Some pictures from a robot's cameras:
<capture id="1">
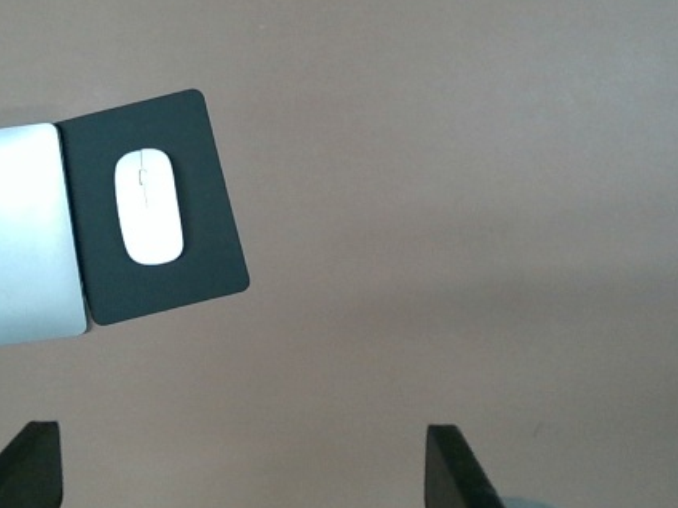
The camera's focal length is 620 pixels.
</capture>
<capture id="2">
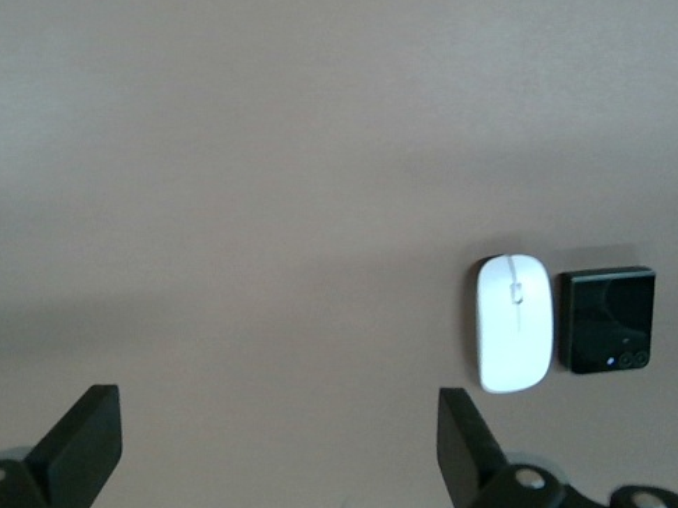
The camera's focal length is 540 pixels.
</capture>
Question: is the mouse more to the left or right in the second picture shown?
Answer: right

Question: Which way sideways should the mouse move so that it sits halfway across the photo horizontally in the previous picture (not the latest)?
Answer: right

